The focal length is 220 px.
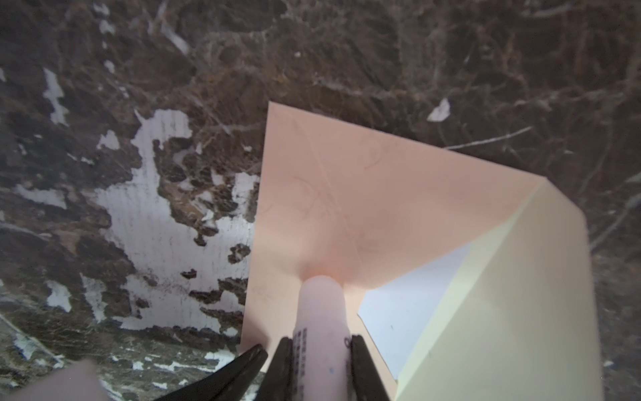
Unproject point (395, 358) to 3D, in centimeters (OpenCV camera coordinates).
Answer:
(4.8, 9.2, 14.0)

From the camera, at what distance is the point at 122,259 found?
0.124 metres

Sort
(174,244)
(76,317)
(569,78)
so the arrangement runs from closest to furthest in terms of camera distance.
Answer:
1. (569,78)
2. (174,244)
3. (76,317)

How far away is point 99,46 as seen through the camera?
0.085m

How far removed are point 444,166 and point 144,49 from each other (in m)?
0.125

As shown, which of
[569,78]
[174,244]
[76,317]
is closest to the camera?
[569,78]

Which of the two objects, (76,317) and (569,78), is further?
(76,317)

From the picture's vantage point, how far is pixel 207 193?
10.5 cm

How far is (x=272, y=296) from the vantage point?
0.127 meters

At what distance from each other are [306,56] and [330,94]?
15mm

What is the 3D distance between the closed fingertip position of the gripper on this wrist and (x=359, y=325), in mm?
48

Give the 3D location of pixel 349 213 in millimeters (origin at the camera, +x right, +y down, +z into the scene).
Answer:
(15, 5, 105)

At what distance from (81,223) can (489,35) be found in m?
0.196

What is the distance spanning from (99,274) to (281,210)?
4.60 inches

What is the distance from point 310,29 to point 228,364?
0.151 metres

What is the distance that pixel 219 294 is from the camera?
0.130 meters

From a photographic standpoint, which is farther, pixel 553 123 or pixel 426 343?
pixel 426 343

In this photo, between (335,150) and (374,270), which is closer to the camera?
(335,150)

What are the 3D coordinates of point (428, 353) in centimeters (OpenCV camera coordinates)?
(6.8, 8.8, 14.0)

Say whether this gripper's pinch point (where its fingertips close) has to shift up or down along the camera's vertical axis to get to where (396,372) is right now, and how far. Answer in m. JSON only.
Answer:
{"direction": "down", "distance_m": 0.053}

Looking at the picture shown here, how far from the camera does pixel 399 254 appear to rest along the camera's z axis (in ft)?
0.371

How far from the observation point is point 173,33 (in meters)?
0.082

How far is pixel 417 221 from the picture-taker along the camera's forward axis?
0.106 meters

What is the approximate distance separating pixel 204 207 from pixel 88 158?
54 mm

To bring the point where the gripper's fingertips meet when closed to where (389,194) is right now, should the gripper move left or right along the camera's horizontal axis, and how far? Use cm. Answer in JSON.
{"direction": "right", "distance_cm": 3.3}

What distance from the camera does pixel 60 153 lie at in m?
0.102

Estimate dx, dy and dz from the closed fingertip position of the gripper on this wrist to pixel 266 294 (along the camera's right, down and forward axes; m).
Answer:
(-0.028, -0.001, 0.032)
